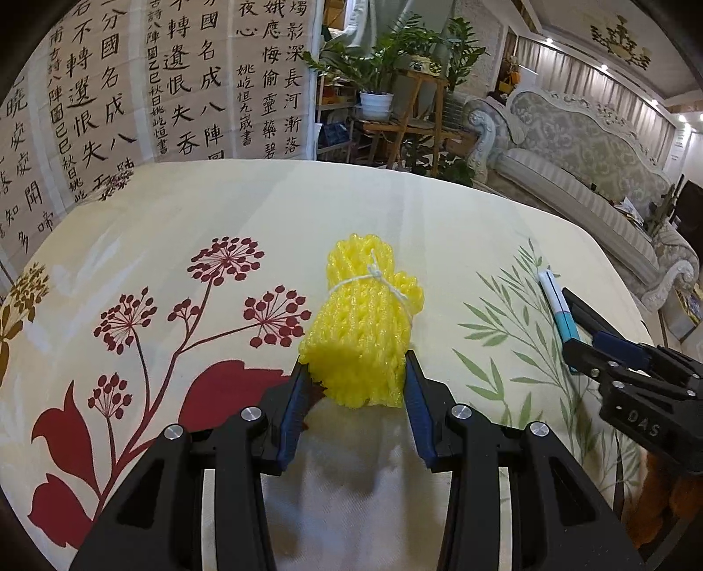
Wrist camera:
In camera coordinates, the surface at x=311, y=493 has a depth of 9 cm.
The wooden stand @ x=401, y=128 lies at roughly 104 cm from the camera.
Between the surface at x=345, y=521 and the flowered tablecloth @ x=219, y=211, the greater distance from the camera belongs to the flowered tablecloth @ x=219, y=211.
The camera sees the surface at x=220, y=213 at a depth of 21 cm.
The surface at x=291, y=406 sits 8 cm from the camera.
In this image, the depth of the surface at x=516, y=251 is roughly 22 cm.
